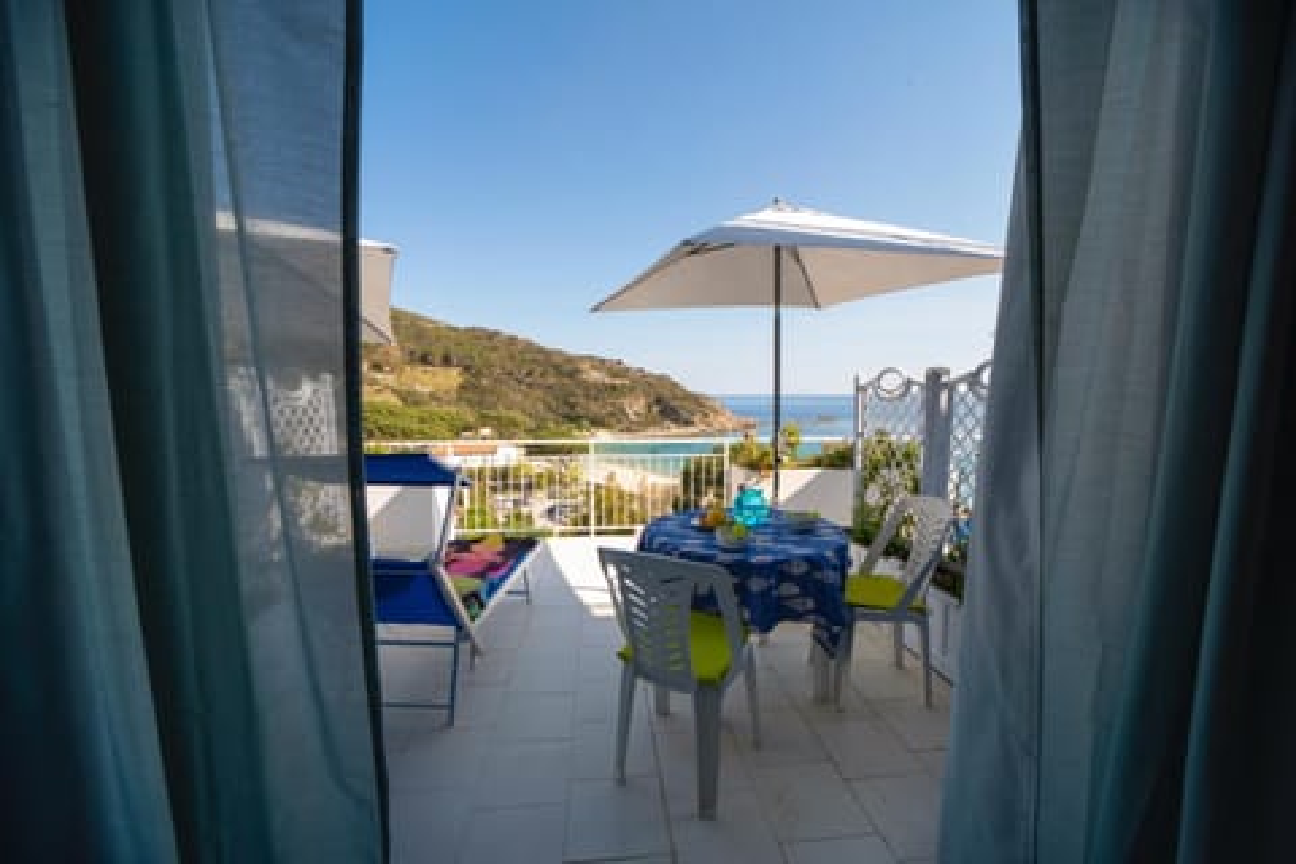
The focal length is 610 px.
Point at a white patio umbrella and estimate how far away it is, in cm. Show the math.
Location: (800, 265)
Edges: (595, 309), (1000, 249)
Apparent span = √((1000 - 595)² + (309 - 249)²) = 409 px
True span ≈ 217.5 cm
Distance from the camera = focal length × true span / apparent span = 610 × 217.5 / 409 = 324.4 cm
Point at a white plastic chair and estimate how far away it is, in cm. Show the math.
Location: (679, 649)
Edges: (652, 554), (714, 816)
Apparent span = √((714 - 652)² + (816 - 554)²) = 269 px
True span ≈ 88.0 cm
Distance from the camera = focal length × true span / apparent span = 610 × 88.0 / 269 = 199.6 cm
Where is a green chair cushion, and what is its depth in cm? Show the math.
Location: (703, 649)
Edges: (616, 652), (727, 649)
Apparent span = √((727 - 616)² + (652 - 649)²) = 111 px
True span ≈ 38.4 cm
Distance from the camera = focal length × true span / apparent span = 610 × 38.4 / 111 = 211.0 cm
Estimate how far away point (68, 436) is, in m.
1.113
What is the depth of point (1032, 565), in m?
1.348
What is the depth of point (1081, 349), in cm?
128.7
